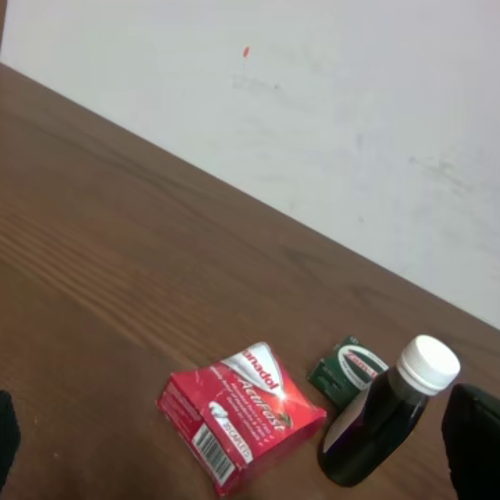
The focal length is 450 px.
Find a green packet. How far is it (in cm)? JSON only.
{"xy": [345, 372], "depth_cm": 35.7}
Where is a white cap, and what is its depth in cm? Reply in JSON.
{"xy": [428, 365], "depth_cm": 25.6}
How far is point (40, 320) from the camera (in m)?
0.318
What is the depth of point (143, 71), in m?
0.629
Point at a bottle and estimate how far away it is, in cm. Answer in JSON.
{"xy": [375, 422], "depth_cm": 27.4}
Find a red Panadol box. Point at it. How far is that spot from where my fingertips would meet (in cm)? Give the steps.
Where the fingertips would meet: pixel (215, 411), depth ≈ 9.5 cm
Red Panadol box: pixel (234, 403), depth ≈ 27.2 cm
Forward = object depth − fingertip depth = 27.2 − 9.5 = 17.7 cm
Right of the fingertips ≈ 0.9 cm
Down from the fingertips ≈ 5.8 cm
Distance = √(forward² + right² + down²) = √(17.7² + 0.9² + 5.8²) = 18.6 cm
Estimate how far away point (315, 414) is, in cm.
29.4
